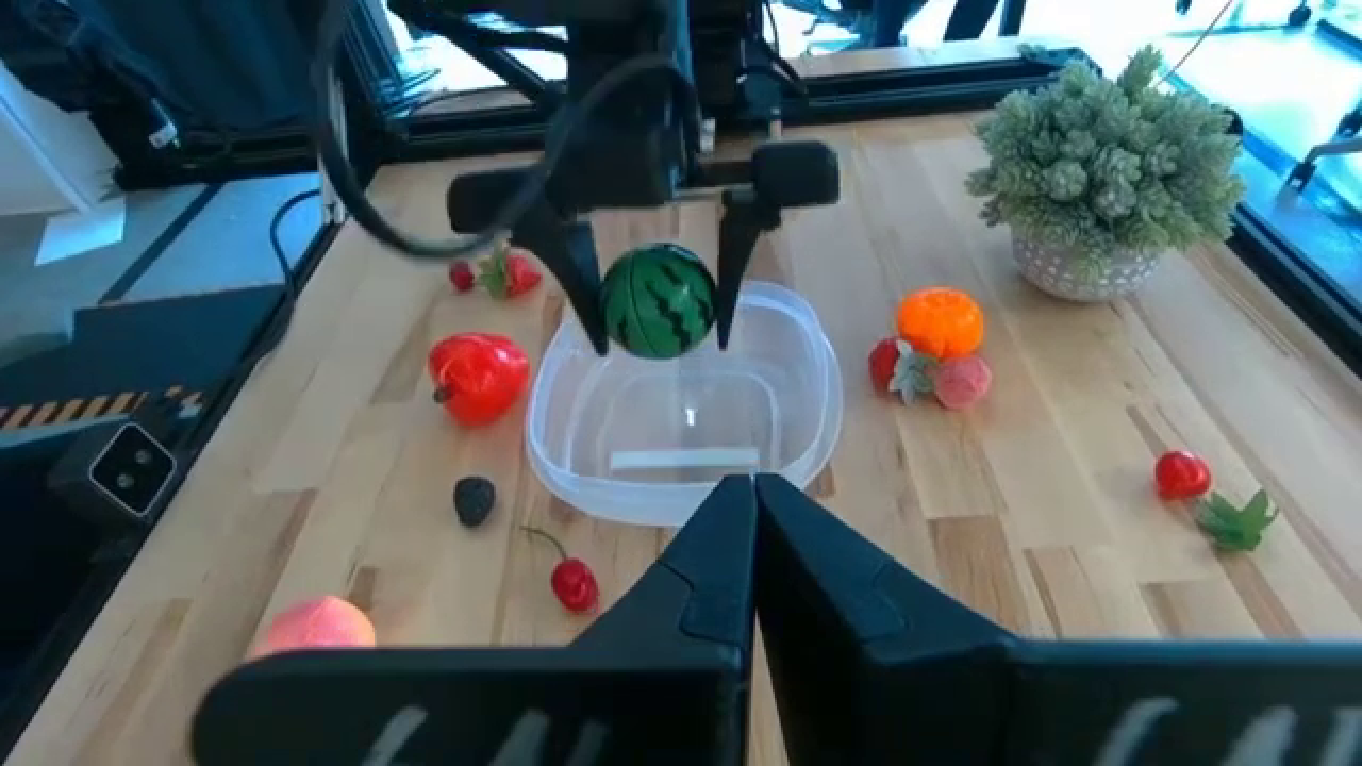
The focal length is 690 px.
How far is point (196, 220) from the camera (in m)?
2.63
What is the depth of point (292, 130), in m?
0.75
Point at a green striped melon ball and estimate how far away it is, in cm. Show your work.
Pixel: (660, 284)
Edge pixels: (658, 245), (658, 358)
Span in the image = 358 - 245 = 113 px
Actual span ≈ 5.5 cm
Distance = focal length · actual span / span in the image = 690 · 5.5 / 113 = 33.6 cm
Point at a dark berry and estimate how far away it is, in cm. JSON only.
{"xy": [475, 492], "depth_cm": 38.9}
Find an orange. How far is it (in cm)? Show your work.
Pixel: (939, 309)
Edge pixels: (897, 323), (982, 323)
Span in the image = 982 - 897 = 85 px
Actual span ≈ 5.1 cm
Distance = focal length · actual span / span in the image = 690 · 5.1 / 85 = 41.4 cm
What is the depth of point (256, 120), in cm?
77.8
